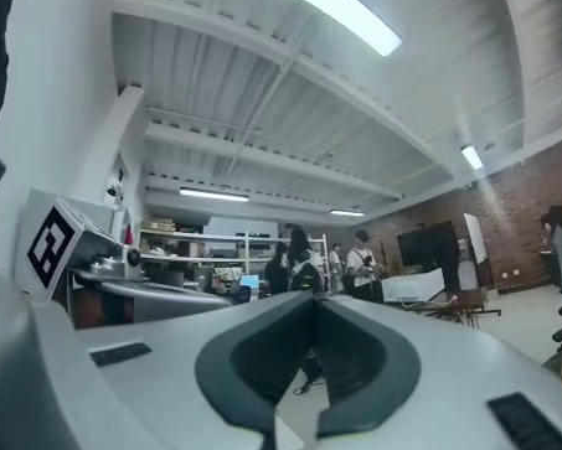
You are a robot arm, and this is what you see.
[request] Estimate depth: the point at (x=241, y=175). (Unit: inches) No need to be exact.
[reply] 134 inches
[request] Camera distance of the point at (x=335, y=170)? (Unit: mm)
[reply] 3241 millimeters
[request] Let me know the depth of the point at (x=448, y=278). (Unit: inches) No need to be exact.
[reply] 102 inches
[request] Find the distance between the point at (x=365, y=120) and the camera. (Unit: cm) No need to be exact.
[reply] 199 centimeters
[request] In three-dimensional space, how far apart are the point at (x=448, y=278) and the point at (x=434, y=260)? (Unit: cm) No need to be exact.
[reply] 43 centimeters
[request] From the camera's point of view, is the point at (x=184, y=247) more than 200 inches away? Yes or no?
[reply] no
